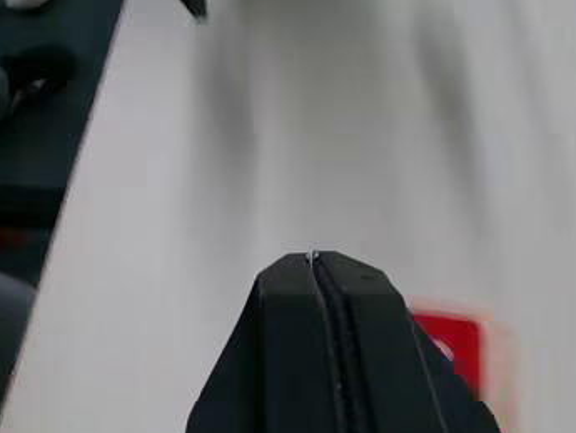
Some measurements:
point (x=126, y=29) depth (cm): 27
lens-to-point (x=244, y=199) distance (cm): 23
point (x=212, y=382) z distance from camera (cm): 7
point (x=535, y=209) depth estimate (cm): 23
far object point (x=314, y=423) vs point (x=498, y=199): point (x=498, y=199)
point (x=247, y=54)–point (x=212, y=382) distance (cm): 21
point (x=247, y=54) z distance from camera (cm): 26
dist point (x=535, y=209) to point (x=126, y=29) (cm): 17
